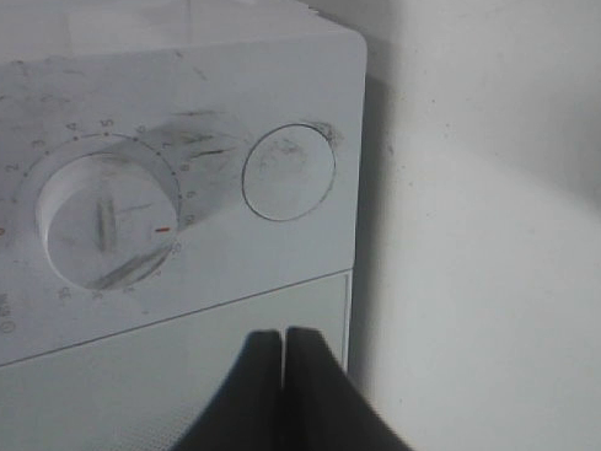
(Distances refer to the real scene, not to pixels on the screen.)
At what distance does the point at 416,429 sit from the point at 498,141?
0.427 ft

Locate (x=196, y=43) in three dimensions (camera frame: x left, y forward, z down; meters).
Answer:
(0.030, 0.177, -0.053)

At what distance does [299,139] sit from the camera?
202 millimetres

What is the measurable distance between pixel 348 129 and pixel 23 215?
0.348 ft

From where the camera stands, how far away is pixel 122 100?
170mm

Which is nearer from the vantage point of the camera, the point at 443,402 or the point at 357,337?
the point at 443,402

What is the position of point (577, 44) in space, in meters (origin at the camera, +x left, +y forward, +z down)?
(-0.067, 0.153, -0.044)

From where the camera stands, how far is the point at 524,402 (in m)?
0.194

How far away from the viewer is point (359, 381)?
0.948 ft

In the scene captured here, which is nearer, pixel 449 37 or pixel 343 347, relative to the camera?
pixel 449 37

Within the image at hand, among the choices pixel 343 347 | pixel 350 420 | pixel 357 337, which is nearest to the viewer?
pixel 350 420

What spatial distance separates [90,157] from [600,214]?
0.135 m

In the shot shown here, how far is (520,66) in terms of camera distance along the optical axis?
16.9 cm

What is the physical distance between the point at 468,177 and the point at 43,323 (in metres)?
0.140

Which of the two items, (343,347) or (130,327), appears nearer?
(130,327)

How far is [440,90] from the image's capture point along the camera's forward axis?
0.199 m

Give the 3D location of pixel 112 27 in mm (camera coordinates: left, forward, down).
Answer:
(59, 189, -62)

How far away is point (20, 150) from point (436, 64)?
128mm

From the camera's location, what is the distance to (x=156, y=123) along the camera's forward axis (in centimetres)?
17.7

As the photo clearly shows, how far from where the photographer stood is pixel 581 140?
15.7 cm

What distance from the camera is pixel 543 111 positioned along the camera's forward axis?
0.543ft

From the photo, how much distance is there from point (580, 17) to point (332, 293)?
12.9 cm

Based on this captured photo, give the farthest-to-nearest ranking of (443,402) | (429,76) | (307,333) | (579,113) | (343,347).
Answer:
(343,347)
(443,402)
(429,76)
(579,113)
(307,333)
